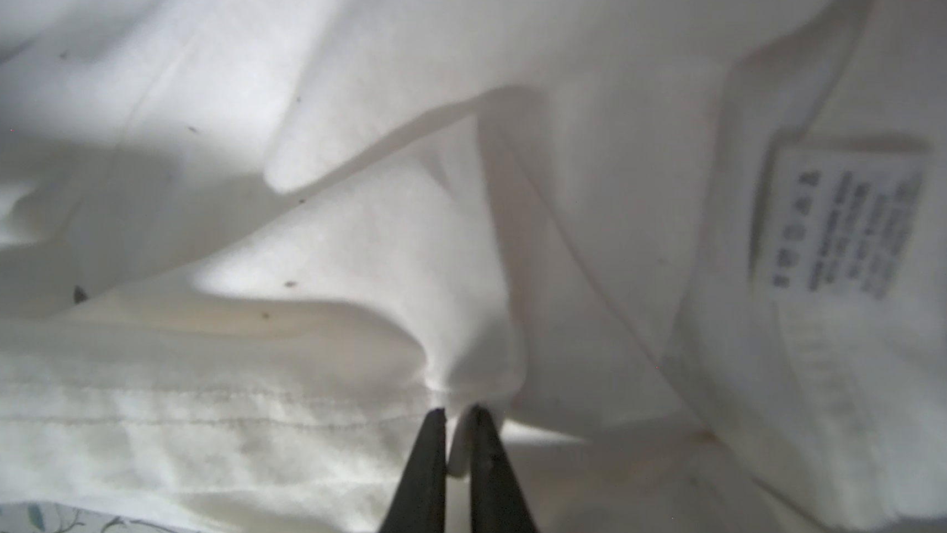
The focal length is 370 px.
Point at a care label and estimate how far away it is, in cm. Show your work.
Position in the image: (844, 195)
Edge pixels: (825, 295), (851, 149)
Span in pixels = √((851 - 825)² + (295 - 149)²) = 148 px
Real span ≈ 2.7 cm
Depth = focal length × real span / span in pixels = 370 × 2.7 / 148 = 6.8 cm
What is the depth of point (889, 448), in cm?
8.1
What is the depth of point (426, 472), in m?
0.071
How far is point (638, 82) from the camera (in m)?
0.078
